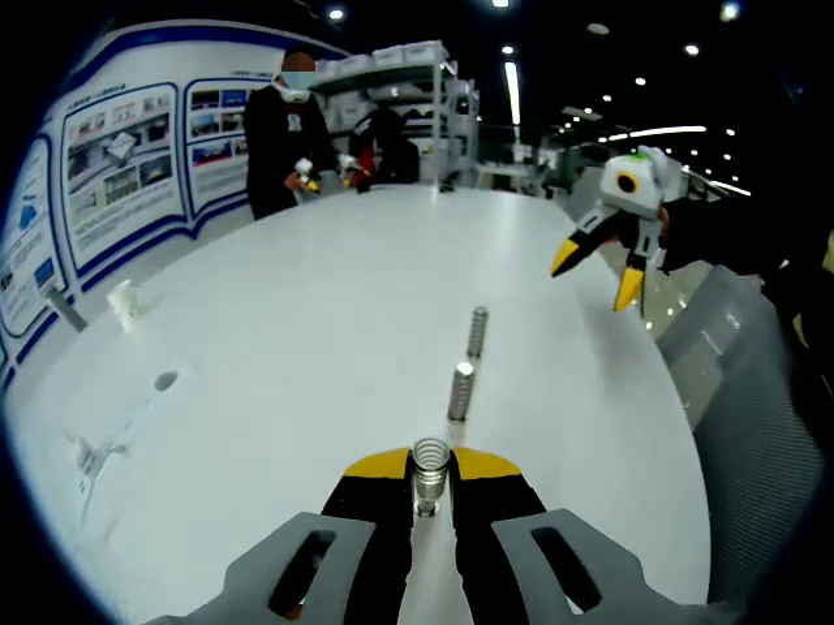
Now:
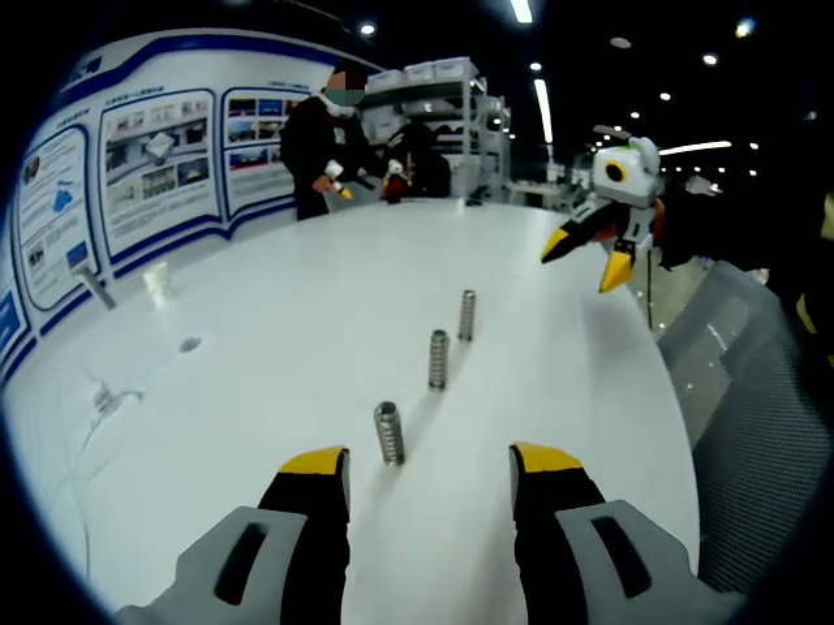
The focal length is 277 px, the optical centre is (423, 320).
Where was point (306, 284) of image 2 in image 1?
[286, 295]
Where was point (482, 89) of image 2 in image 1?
[453, 72]
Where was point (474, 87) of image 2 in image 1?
[445, 71]
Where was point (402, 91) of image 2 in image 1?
[368, 76]
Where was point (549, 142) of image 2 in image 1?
[516, 124]
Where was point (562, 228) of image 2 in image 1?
[570, 239]
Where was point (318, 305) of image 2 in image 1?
[303, 322]
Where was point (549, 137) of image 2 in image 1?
[517, 118]
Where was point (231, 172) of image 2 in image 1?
[194, 168]
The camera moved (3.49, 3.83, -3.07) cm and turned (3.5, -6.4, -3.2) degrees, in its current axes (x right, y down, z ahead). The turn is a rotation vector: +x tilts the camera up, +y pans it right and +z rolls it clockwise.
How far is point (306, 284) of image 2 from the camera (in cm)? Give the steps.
Match in image 1: (286, 295)
Lens distortion: too large to triangulate
Depth by eye ≈ 45.1 cm
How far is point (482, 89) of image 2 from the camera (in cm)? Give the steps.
Match in image 1: (453, 72)
Lens distortion: too large to triangulate
Depth by eye ≈ 186.7 cm
